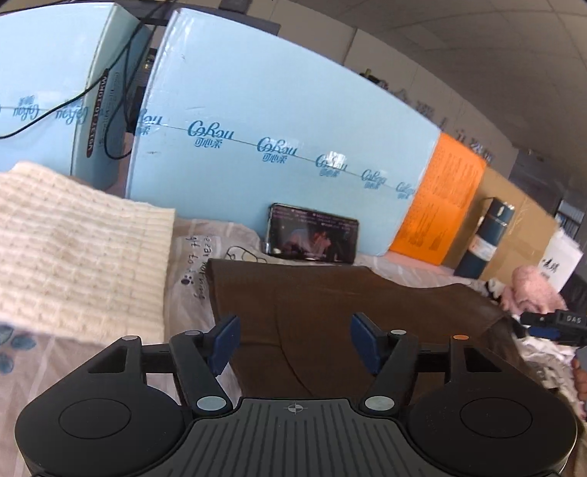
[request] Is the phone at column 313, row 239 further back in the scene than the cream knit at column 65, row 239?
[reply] Yes.
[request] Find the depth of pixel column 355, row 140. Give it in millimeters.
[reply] 367 mm or so.
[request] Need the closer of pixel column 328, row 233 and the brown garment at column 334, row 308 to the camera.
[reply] The brown garment at column 334, row 308 is closer to the camera.
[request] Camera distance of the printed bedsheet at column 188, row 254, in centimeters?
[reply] 27.9 cm.
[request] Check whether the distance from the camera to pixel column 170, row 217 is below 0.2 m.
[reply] No.
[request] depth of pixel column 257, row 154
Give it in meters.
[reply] About 0.328 m.
